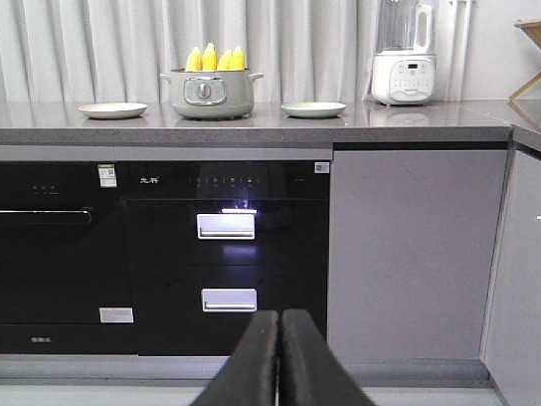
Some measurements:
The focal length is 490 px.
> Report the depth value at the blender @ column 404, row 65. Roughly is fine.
Approximately 164 cm.
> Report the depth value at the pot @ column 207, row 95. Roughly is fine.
Approximately 137 cm.
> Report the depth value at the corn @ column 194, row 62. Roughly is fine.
Approximately 150 cm.
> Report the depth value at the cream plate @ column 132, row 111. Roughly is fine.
Approximately 146 cm.
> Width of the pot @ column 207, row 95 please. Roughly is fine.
Approximately 13 cm.
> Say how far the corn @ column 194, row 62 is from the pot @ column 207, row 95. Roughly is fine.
Approximately 20 cm.
